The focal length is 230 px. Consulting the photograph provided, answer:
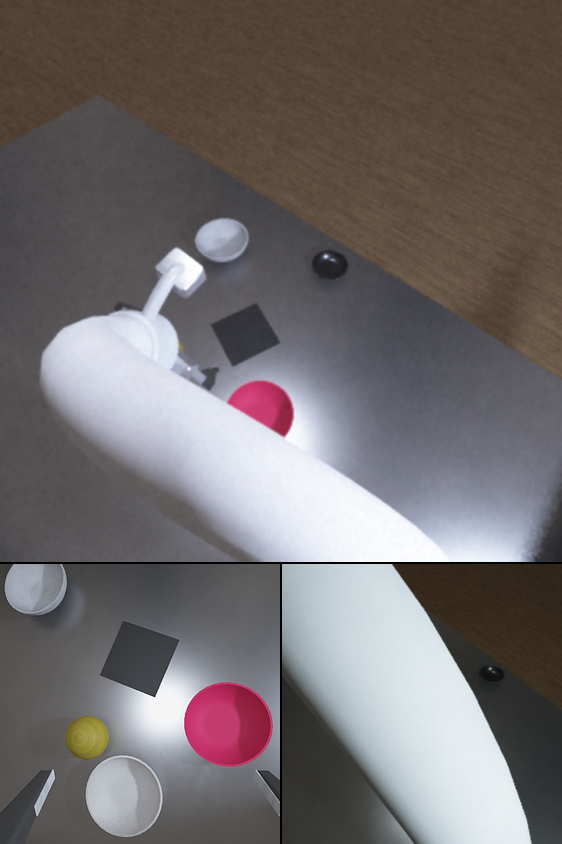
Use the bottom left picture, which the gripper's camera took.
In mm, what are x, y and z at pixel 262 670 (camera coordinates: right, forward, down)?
(187, 364, -51)

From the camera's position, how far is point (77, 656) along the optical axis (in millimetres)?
414

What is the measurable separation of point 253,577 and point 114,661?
263mm

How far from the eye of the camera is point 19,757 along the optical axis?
0.411m

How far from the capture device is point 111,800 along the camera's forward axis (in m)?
0.374

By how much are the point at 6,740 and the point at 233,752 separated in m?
0.385

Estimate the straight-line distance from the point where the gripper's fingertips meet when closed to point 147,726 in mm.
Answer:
257

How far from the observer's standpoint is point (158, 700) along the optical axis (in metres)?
0.384

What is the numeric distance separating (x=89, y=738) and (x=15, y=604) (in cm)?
28.5

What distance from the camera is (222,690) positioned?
0.350m

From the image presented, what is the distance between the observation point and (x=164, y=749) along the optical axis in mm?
374

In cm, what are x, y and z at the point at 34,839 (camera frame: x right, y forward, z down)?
(-17.9, 39.1, 22.8)

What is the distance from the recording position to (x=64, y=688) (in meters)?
0.412

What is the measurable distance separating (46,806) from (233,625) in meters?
0.429

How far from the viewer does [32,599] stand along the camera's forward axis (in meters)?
0.437

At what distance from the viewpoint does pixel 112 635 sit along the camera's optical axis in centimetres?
40.8

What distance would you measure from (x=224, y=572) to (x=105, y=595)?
0.204m

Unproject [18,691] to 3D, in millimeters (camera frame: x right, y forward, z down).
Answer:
(-224, 425, -22)

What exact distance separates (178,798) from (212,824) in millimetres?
59

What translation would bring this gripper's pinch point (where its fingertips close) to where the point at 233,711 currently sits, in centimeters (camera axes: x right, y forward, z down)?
(13.4, 23.5, -2.5)
